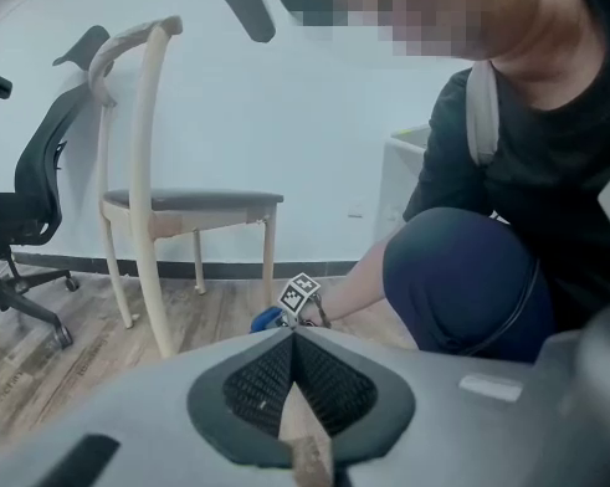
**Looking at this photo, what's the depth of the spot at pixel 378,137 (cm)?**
89.8 centimetres

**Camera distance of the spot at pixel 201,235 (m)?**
0.769 metres

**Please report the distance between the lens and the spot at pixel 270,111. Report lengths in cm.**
70.8 centimetres

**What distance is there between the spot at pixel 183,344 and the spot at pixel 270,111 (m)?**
0.943 metres

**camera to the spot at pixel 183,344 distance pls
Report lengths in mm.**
451 millimetres

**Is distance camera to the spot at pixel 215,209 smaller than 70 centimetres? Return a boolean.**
True

